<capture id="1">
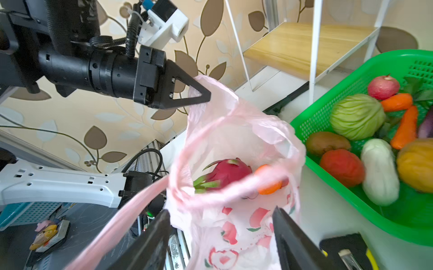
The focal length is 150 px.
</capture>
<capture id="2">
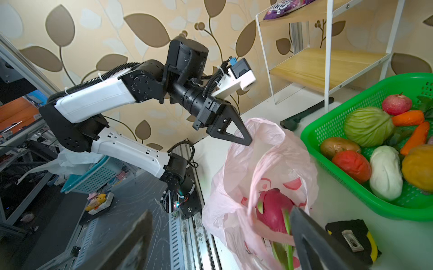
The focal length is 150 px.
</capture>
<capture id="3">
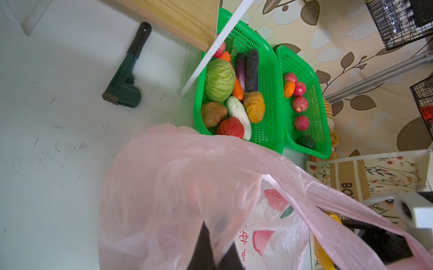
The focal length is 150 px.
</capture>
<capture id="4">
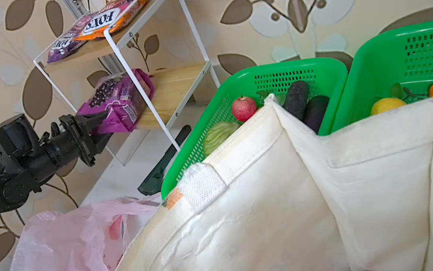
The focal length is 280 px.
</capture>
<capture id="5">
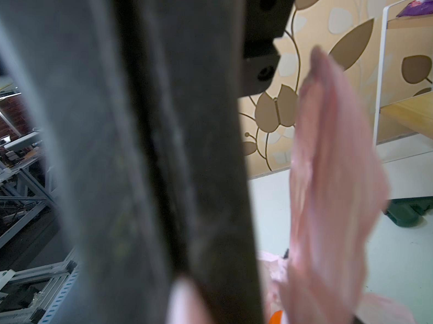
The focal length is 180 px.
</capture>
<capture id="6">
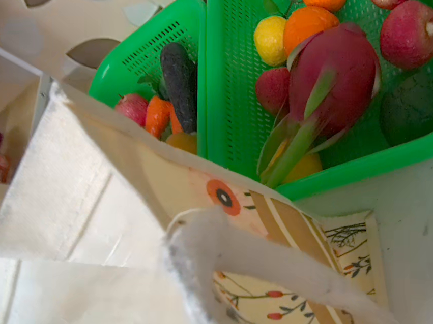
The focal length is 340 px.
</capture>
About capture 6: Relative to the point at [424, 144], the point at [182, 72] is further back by 27.9 cm.
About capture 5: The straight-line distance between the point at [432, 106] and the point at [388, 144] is 20.7 cm.
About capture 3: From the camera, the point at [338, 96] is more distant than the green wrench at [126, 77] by 47.2 cm.
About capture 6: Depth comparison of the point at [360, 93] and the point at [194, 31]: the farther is the point at [194, 31].
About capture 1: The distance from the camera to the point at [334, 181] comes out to 26.3 cm.
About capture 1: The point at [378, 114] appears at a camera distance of 31.5 cm.
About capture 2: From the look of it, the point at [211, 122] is 29.3 cm from the camera.
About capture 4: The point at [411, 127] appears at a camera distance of 20.0 cm.
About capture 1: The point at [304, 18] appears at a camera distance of 57.4 cm.
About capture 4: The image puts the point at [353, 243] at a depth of 30.0 cm.
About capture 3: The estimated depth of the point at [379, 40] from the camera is 52.9 cm.
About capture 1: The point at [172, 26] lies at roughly 21.9 cm from the camera.
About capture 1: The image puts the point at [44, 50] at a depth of 17.3 cm.
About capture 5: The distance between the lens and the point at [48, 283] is 59.9 cm.
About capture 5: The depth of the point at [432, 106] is 37.9 cm.
